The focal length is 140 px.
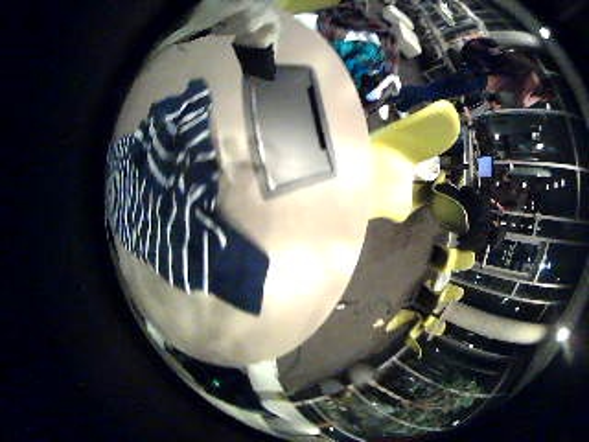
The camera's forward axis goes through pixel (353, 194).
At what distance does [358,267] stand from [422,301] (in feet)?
7.396

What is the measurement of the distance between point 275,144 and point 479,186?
177.1 centimetres

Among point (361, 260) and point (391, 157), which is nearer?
point (391, 157)

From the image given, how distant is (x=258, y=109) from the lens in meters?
0.160

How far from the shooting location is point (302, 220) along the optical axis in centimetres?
21.7

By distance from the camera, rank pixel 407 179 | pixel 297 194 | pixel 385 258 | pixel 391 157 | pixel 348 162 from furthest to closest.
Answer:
pixel 385 258, pixel 407 179, pixel 391 157, pixel 348 162, pixel 297 194

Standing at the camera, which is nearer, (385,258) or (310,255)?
(310,255)

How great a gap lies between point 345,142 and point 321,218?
0.487 feet

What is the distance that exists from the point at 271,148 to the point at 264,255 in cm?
15.7

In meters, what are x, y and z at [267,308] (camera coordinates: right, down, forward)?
(-0.153, 0.204, 0.175)

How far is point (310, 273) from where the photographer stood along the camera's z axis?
22.5cm

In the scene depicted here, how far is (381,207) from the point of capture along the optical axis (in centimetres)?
74.7

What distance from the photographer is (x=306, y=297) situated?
220 mm

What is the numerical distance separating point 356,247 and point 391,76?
54.4 centimetres

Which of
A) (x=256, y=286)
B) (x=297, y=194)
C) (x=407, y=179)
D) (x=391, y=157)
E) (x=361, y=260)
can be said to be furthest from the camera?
(x=361, y=260)

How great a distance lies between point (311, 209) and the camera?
226 mm

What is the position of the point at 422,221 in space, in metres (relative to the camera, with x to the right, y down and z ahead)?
(1.048, 0.413, 1.937)

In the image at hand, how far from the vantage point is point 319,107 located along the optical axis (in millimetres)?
214

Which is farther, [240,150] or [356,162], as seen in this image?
[356,162]

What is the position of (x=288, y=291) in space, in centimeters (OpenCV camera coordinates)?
(-11.6, 17.4, 20.0)

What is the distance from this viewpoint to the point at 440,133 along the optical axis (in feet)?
1.767

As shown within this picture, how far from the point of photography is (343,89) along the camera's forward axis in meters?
0.245

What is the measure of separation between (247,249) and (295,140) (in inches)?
6.82
